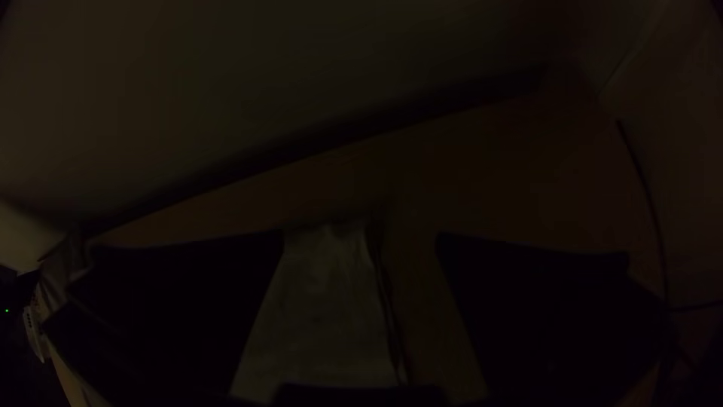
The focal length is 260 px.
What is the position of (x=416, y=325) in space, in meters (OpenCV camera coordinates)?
(0.035, 0.097, 0.140)

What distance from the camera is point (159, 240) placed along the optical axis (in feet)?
0.590

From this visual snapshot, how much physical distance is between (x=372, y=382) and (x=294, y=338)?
0.060 m

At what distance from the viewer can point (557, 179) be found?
0.161 metres

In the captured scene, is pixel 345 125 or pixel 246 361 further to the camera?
pixel 345 125

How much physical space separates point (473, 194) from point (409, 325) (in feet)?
0.321

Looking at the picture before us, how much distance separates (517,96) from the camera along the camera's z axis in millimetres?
193

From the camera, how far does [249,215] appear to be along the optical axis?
7.08 inches

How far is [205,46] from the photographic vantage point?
12.2 centimetres

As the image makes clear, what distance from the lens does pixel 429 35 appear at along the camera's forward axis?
166 millimetres

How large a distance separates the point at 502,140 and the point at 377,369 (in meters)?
0.188

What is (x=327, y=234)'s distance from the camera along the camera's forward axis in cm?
16.4

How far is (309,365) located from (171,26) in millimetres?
226

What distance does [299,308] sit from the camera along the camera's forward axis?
15.0cm

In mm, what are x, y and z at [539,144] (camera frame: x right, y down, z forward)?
(147, -23, 174)

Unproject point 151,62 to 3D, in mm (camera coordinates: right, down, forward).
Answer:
(-130, -69, 111)

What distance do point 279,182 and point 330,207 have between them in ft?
0.147

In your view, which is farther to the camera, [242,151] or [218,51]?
[242,151]

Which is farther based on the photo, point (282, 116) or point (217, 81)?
point (282, 116)

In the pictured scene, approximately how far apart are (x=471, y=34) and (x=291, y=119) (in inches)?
6.44

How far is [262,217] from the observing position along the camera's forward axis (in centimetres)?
17.8
